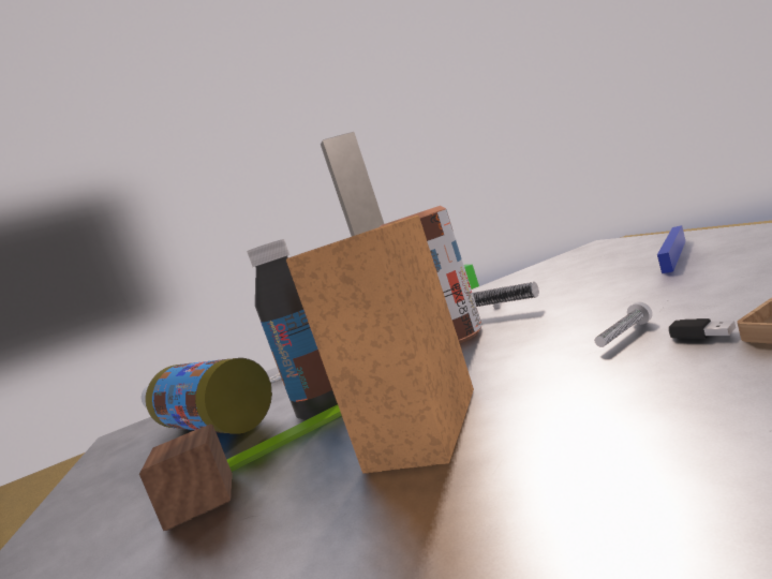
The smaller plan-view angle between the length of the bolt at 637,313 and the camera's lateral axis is 35°.
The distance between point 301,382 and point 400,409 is 140 mm.
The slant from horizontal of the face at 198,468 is 90°.
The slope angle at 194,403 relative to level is 75°.
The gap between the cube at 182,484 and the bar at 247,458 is 6 mm.
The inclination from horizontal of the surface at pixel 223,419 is 90°.
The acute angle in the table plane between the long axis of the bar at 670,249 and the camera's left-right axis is 53°.
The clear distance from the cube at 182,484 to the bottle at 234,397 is 59 mm.
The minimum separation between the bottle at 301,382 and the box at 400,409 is 62 mm.
